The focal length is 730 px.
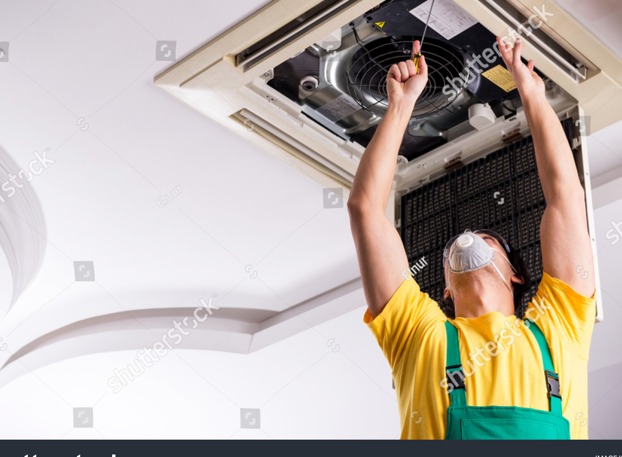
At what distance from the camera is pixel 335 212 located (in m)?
3.59

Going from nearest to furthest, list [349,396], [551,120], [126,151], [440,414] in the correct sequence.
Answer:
[440,414], [551,120], [126,151], [349,396]

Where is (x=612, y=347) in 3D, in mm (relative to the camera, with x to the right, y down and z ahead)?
(1677, 662, 4020)

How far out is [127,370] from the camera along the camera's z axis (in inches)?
198

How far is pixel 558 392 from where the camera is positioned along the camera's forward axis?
180 centimetres

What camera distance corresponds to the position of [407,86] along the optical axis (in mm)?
2217

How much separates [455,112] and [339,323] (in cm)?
167

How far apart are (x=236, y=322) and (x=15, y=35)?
92.8 inches

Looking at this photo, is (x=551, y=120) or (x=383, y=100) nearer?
(x=551, y=120)

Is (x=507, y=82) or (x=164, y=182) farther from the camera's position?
(x=164, y=182)

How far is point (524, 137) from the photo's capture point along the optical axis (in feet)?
8.95

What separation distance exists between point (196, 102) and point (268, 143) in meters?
0.35

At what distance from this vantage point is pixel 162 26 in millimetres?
2740

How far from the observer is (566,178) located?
6.81 feet

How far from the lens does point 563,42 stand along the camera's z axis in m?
2.46

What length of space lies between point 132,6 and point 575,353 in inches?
76.6

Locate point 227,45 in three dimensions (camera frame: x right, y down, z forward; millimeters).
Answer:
(-307, -672, 2671)

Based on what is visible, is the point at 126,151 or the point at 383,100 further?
the point at 126,151

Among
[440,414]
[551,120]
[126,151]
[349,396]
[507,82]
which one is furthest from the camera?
[349,396]

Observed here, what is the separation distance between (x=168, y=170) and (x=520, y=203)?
1.68 meters

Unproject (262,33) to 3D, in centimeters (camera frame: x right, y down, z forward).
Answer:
(-18, -70, 260)

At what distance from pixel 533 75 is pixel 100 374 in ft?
12.6

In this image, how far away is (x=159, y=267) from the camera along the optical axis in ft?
13.9
